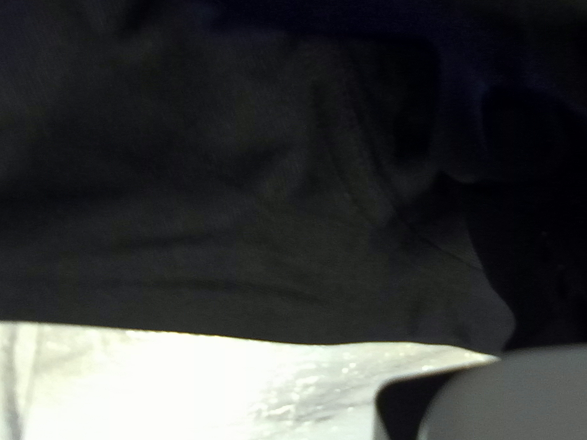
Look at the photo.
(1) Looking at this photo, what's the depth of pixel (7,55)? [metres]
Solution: Estimated at 0.146 metres.
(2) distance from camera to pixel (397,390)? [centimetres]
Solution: The depth is 10.1 centimetres.
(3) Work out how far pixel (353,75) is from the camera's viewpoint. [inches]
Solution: Somewhere near 6.7 inches.
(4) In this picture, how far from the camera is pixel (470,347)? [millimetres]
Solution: The depth is 252 millimetres.
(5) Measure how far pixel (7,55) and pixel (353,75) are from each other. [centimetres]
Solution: Best guess: 8.1 centimetres.
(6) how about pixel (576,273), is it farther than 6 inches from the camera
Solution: no
